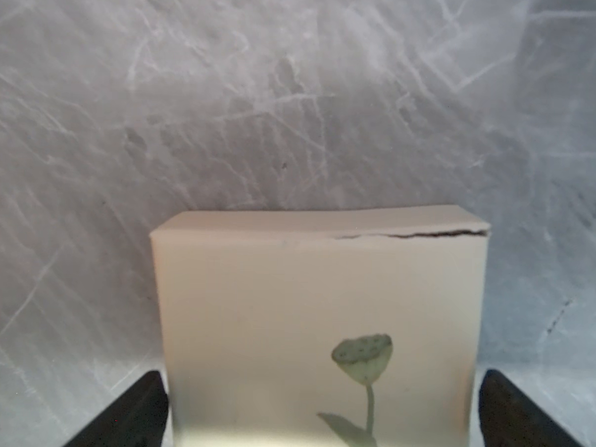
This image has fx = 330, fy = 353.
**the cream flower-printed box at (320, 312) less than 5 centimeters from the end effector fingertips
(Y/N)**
Y.

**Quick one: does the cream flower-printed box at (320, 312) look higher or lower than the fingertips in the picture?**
Higher.

